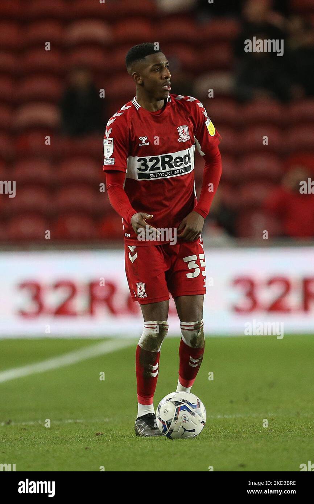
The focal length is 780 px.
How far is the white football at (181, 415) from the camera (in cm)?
444.9
